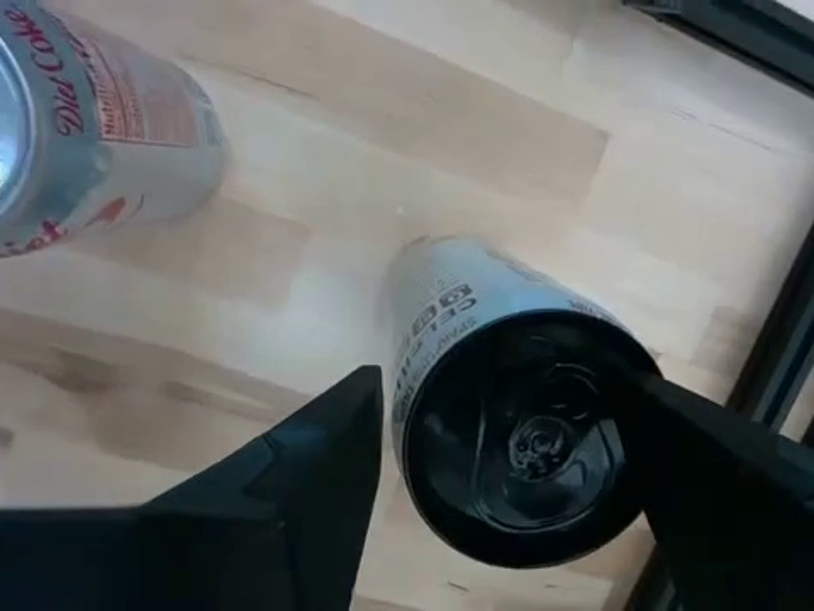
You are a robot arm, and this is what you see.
Q1. Suppose the silver-topped can at 75,141 stays put and the black-topped can at 519,365 gets nudged toward it. Seen from the camera, does the black-topped can at 519,365 slide right or left?
A1. left

Q2. Which direction, right or left, do you sweep the silver-topped can at 75,141 to get it closer to the gripper, as the camera sees it?
A2. right

